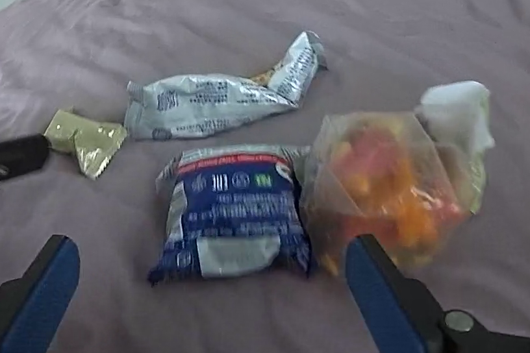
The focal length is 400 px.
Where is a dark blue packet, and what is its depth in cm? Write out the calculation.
Pixel: (234, 217)
Opposite edges: (224, 147), (232, 277)
Span in the image = sqrt((232 - 224)**2 + (277 - 147)**2) = 130 px
Actual span ~ 6.1 cm
Depth = focal length * actual span / span in the image = 400 * 6.1 / 130 = 18.8 cm
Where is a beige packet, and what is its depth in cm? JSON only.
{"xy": [88, 142], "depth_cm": 23.9}
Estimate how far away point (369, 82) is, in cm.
26.7
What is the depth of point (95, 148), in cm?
24.0
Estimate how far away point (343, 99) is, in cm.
25.9
